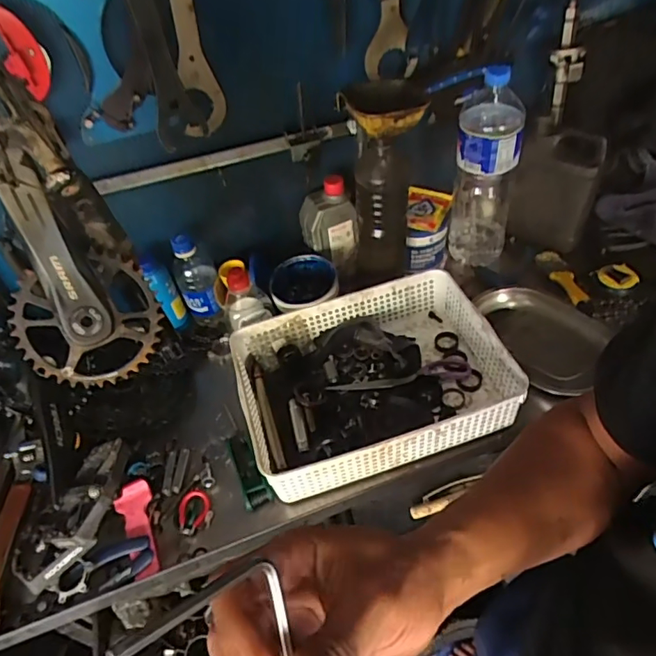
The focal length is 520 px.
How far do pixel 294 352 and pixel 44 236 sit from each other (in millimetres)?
371

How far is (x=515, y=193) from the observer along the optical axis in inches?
32.96

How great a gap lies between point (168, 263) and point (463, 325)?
440 mm

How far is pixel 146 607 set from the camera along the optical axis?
640 millimetres

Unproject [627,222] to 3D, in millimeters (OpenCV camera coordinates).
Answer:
(449, -158, 781)

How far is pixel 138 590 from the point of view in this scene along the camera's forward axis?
1.900 feet

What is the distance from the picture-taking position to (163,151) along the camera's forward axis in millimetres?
676

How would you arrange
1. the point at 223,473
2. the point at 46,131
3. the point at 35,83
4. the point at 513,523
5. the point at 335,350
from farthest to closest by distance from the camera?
the point at 335,350
the point at 223,473
the point at 35,83
the point at 46,131
the point at 513,523

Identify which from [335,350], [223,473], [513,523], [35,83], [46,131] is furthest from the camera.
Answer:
[335,350]

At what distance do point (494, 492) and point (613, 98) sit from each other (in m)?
0.747

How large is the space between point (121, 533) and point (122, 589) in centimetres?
8.7

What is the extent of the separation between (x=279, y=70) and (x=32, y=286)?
53.7 centimetres

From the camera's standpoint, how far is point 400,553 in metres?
0.262

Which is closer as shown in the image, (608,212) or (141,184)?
(141,184)

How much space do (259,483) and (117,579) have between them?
0.612 ft

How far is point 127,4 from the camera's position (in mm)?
550

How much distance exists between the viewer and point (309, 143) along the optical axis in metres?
0.709

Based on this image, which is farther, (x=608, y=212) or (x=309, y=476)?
(x=608, y=212)

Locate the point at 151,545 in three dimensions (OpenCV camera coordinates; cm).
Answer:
(-20.7, 25.5, 60.1)

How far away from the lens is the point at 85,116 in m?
0.609

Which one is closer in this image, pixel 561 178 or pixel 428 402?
pixel 428 402

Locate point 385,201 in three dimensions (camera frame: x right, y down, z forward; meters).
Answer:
(0.077, -0.171, 0.699)

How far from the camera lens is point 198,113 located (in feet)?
2.135
